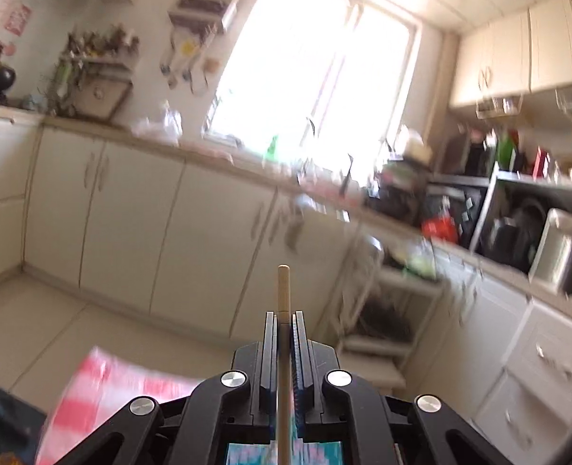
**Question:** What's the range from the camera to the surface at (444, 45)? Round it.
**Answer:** 1.56m

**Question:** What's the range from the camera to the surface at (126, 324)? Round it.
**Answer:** 1.12m

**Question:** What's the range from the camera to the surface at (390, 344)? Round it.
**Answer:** 1.06m

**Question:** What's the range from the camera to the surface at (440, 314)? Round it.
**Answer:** 1.04m

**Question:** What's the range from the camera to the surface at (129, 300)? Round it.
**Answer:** 1.15m

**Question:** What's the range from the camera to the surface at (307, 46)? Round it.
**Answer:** 1.62m

